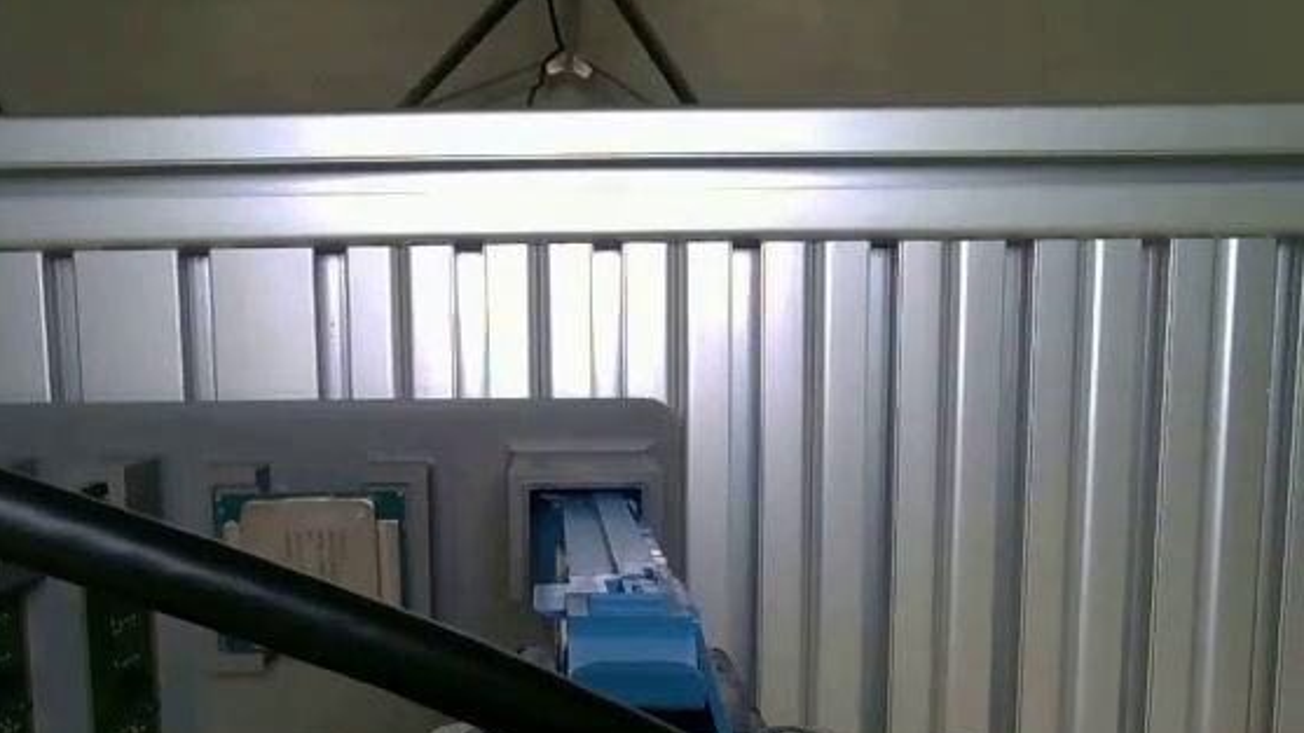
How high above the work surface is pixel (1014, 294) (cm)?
0.0
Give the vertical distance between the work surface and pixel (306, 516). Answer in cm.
2.3
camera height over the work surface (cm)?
27.1
